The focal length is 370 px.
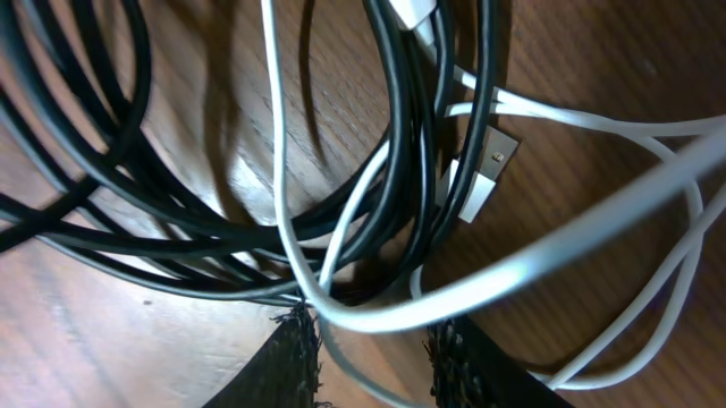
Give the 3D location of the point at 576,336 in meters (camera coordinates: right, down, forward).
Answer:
(0.066, 0.041, 0.111)

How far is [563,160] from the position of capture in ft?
0.334

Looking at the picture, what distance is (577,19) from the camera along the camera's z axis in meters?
0.095

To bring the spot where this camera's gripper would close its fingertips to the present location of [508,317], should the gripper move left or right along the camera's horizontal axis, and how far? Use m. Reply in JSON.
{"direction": "right", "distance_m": 0.046}

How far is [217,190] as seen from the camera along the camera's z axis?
0.116m

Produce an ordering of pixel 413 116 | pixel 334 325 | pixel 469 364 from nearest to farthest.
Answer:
1. pixel 469 364
2. pixel 413 116
3. pixel 334 325

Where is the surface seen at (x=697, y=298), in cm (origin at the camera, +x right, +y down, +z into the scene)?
(9.7, 2.8, 10.4)

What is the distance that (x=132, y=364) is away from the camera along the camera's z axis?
0.431ft

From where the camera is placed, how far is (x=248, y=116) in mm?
110

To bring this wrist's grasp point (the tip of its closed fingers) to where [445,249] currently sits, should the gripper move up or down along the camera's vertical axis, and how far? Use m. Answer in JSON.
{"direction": "up", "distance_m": 0.021}

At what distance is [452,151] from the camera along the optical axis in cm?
10.4

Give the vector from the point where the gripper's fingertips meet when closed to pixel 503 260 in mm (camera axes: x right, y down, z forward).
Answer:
(42, -18, 13)

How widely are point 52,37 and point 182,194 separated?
4.6cm

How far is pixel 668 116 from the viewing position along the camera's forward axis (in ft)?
0.318

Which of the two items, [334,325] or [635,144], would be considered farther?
[334,325]

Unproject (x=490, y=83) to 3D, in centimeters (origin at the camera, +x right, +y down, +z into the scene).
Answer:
(3.3, -3.0, 9.1)

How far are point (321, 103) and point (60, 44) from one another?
6.1 cm

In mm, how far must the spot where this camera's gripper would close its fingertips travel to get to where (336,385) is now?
39

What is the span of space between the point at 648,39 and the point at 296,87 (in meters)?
0.094

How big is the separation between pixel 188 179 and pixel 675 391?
16.3cm

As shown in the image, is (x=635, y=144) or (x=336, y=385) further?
(x=336, y=385)

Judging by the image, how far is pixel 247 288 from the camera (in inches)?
4.18

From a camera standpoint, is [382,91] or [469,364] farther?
[382,91]

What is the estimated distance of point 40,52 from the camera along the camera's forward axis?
0.113 m

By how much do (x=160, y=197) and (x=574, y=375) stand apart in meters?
0.134

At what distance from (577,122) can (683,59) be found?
0.029 metres

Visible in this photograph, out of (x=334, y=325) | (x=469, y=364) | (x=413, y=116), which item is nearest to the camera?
(x=469, y=364)
